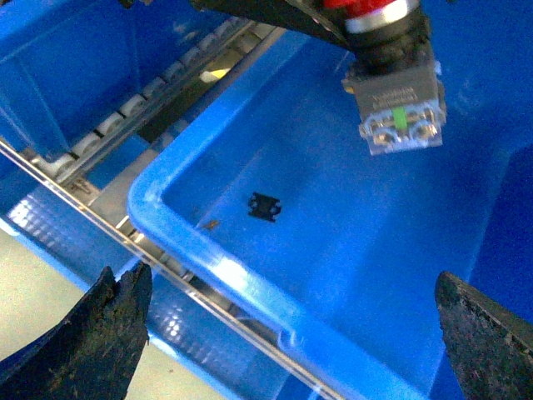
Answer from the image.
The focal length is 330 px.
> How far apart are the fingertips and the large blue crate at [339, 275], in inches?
Approx. 11 inches
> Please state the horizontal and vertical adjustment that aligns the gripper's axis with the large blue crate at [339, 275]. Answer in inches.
Right 3 inches, then down 7 inches
